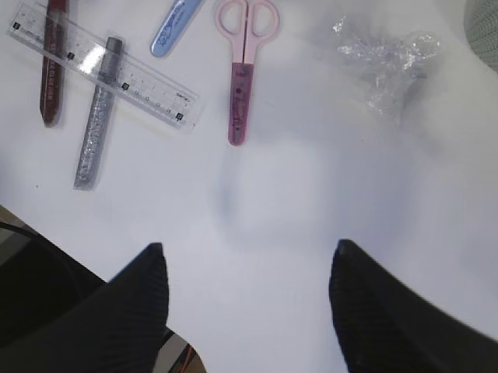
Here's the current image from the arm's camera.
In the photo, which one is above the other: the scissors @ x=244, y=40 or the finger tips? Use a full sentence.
The scissors @ x=244, y=40 appears above the finger tips in the photo.

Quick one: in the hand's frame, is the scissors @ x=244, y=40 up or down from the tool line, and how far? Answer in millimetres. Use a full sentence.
The vertical component of the scissors @ x=244, y=40's offset from the gripper axis, in the wrist image, is 41mm up.

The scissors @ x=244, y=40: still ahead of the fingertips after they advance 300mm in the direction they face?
No.

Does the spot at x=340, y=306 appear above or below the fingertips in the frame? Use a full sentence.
The spot at x=340, y=306 appears below the fingertips in the frame.

